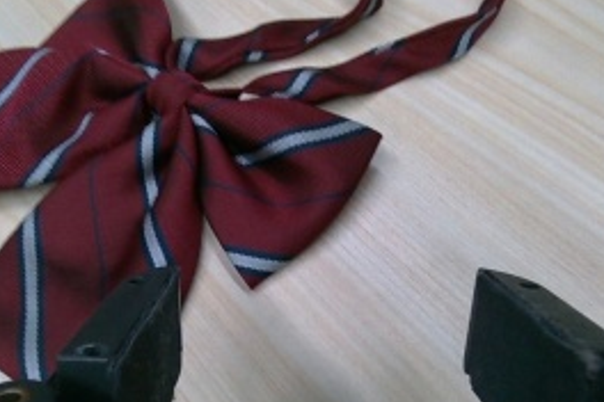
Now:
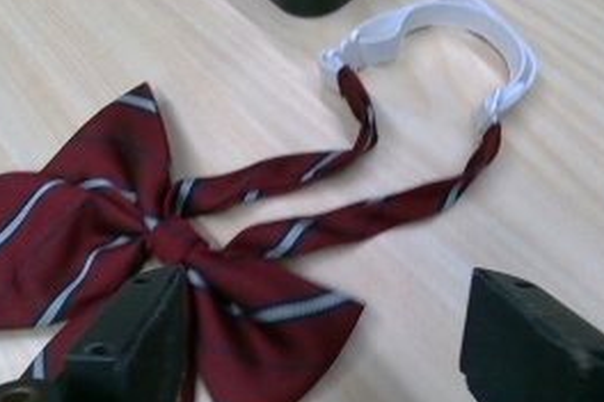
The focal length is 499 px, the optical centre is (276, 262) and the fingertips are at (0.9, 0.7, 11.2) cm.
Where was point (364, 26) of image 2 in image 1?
out of view
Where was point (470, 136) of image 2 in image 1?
out of view
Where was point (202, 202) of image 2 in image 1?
[205, 61]
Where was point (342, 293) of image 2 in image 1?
[358, 122]
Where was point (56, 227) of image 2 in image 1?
[49, 88]
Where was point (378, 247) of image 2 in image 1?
[392, 99]
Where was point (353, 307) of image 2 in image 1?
[371, 134]
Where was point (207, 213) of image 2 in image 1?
[209, 73]
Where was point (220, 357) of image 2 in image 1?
[228, 193]
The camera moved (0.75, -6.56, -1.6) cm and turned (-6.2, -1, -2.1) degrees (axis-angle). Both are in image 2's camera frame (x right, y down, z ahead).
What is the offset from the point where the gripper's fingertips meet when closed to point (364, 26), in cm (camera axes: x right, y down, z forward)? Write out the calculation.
In image 1: out of view, so can't triangulate
Depth by eye ≈ 18.7 cm
Right of the camera = (x - centre x) × depth / focal length = (364 - 276) × 18.7 / 499 = 3.3 cm
Down from the camera = (y - centre y) × depth / focal length = (26 - 262) × 18.7 / 499 = -8.8 cm
From the fingertips = (right, down, depth) - fingertips = (3.3, -8.8, 18.7) - (0.9, 0.7, 11.2) = (2.4, -9.5, 7.5) cm
Between the fingers? no
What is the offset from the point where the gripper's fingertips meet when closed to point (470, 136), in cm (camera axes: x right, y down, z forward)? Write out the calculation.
In image 1: out of view, so can't triangulate
Depth by eye ≈ 18.2 cm
Right of the camera = (x - centre x) × depth / focal length = (470 - 276) × 18.2 / 499 = 7.1 cm
Down from the camera = (y - centre y) × depth / focal length = (136 - 262) × 18.2 / 499 = -4.6 cm
From the fingertips = (right, down, depth) - fingertips = (7.1, -4.6, 18.2) - (0.9, 0.7, 11.2) = (6.2, -5.3, 7.0) cm
Between the fingers? no
